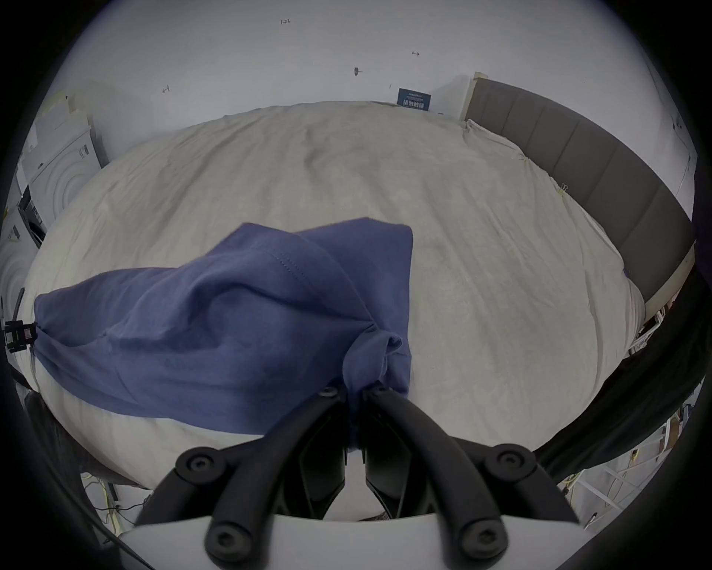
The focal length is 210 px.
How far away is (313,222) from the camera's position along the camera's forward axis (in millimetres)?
207

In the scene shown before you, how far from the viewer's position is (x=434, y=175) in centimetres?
29.7

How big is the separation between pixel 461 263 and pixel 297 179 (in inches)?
8.88

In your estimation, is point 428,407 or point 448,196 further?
point 448,196

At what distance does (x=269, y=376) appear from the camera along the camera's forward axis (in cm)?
12.2

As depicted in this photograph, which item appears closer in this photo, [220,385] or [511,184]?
[220,385]

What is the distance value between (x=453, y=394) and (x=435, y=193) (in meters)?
0.252

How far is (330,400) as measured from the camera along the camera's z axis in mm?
77

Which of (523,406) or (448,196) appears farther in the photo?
(448,196)

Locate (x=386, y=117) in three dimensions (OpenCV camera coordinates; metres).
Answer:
(0.094, -0.534, 0.527)

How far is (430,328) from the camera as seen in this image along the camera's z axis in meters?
0.161

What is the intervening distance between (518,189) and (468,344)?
41.1cm

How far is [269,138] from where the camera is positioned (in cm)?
34.6

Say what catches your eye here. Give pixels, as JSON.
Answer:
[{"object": "grey headboard", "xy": [578, 161]}]

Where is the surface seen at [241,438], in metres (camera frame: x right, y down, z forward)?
(-0.080, 0.106, 0.107)

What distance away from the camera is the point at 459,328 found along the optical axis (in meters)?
0.163

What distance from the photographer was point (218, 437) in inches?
4.13

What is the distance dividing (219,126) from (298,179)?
22.38 inches
